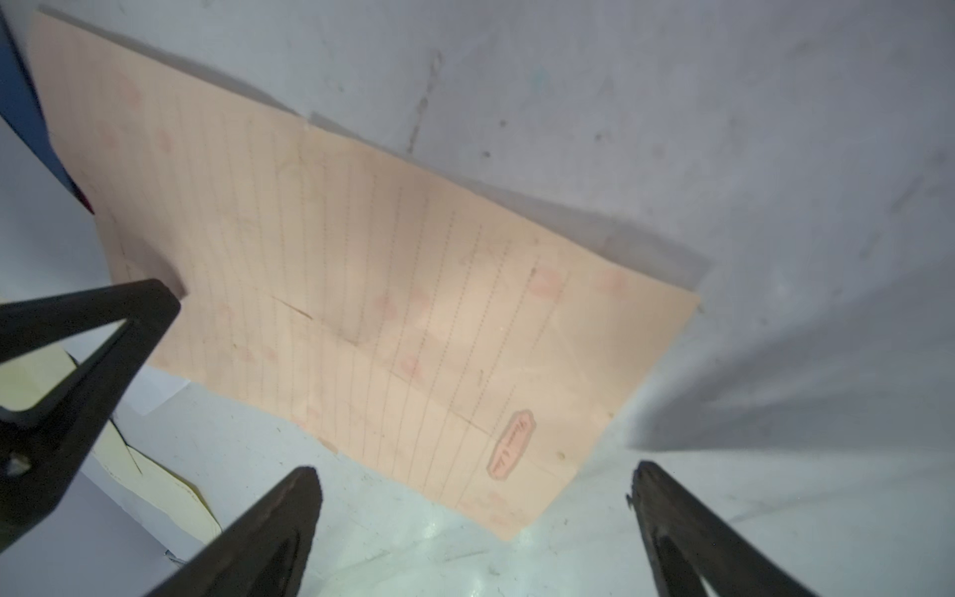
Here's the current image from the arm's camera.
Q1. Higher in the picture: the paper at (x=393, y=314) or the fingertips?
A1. the paper at (x=393, y=314)

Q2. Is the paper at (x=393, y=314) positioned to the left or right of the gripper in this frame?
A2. left

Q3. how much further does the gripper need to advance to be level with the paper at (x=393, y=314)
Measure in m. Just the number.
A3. 0.036

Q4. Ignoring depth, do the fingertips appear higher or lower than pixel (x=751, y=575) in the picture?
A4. higher

